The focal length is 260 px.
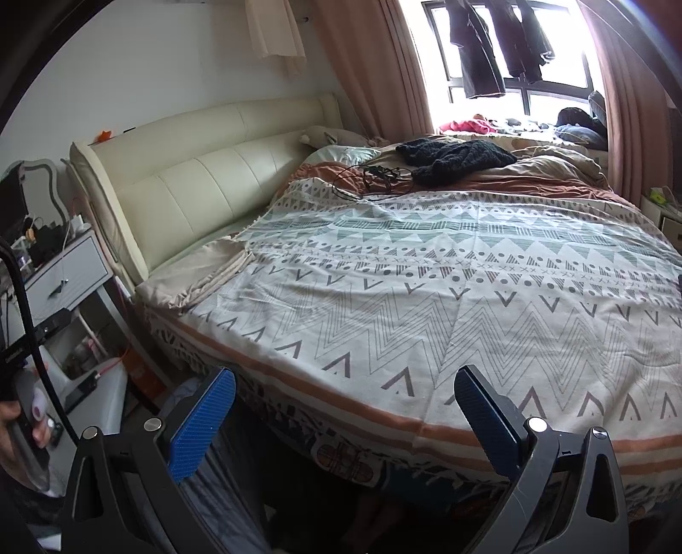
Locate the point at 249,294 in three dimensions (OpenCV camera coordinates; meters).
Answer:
(-0.193, 0.005, 0.514)

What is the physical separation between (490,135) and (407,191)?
102.4 cm

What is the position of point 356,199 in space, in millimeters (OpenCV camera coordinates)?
(52, -366, 990)

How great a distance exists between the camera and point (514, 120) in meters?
1.430

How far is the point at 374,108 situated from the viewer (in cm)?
154.9

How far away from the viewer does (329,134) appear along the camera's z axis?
1.386 m

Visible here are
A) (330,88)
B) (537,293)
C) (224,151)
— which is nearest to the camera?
(537,293)

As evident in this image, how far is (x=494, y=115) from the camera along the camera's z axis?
5.137 feet

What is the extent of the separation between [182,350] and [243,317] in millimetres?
289

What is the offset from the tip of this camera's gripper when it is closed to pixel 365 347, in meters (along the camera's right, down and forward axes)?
(0.028, 0.037, 0.212)

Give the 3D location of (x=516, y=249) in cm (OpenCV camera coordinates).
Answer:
(35.5, -8.7, 44.9)

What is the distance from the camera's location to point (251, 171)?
118.3 cm

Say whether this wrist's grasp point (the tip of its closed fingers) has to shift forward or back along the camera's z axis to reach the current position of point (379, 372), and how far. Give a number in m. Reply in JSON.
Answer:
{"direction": "forward", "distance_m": 0.172}

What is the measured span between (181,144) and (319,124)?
106.3 cm

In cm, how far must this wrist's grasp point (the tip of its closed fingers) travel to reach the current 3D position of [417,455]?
19.8

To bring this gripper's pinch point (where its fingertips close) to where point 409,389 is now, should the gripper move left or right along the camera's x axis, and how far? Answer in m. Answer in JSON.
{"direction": "right", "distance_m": 0.073}

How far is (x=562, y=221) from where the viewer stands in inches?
19.15

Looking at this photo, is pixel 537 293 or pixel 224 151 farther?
pixel 224 151

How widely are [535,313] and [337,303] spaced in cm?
31.8

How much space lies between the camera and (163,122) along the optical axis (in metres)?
0.828

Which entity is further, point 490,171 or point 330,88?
point 330,88

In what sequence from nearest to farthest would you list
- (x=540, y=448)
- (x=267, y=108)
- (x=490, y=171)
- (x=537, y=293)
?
(x=540, y=448) < (x=537, y=293) < (x=490, y=171) < (x=267, y=108)

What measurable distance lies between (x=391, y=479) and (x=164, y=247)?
3.579ft

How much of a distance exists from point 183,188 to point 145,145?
12.38 inches

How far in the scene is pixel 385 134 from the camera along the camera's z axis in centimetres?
163.5

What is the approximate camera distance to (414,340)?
0.335 m
